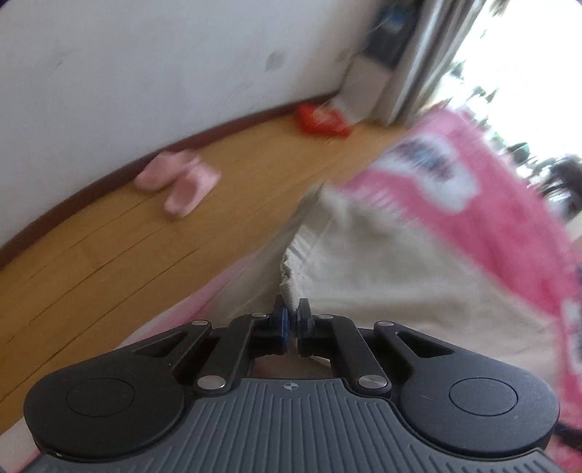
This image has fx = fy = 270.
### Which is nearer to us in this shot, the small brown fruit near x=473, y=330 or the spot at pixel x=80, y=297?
not in the image

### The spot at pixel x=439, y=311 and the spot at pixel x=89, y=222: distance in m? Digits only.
0.93

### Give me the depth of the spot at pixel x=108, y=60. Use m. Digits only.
0.46

